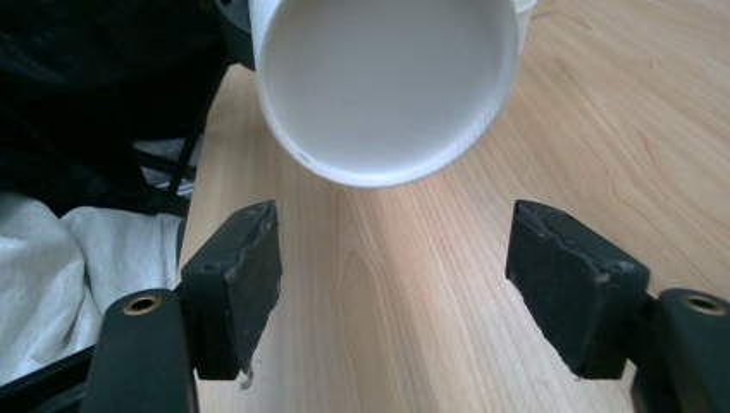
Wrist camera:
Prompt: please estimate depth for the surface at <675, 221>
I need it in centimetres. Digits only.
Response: 22.2

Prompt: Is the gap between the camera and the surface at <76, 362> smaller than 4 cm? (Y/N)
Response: N

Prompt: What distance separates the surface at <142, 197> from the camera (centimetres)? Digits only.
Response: 36.2

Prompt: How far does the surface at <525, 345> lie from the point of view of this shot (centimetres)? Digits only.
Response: 19.3

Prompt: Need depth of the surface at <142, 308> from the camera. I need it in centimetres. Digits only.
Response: 6.6

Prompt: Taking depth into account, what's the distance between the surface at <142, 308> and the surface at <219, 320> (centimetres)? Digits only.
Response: 1.4

